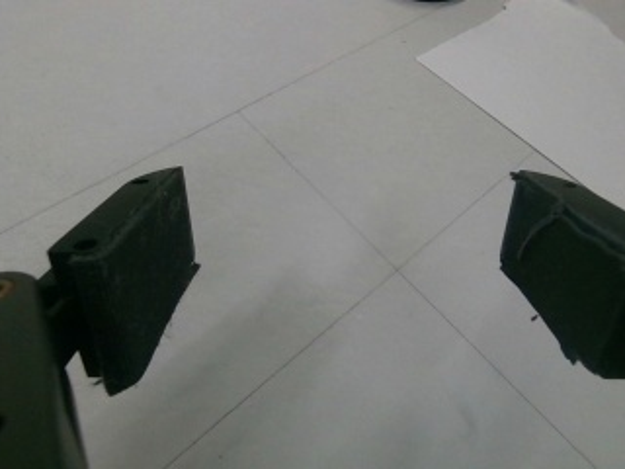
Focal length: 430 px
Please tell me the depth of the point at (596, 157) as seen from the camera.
around 0.180 m
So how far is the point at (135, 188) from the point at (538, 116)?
around 0.177 m
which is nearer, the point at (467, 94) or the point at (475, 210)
the point at (475, 210)
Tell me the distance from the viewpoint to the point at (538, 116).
around 0.190 m
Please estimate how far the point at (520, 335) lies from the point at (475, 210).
around 0.049 m
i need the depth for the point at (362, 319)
around 0.136 m
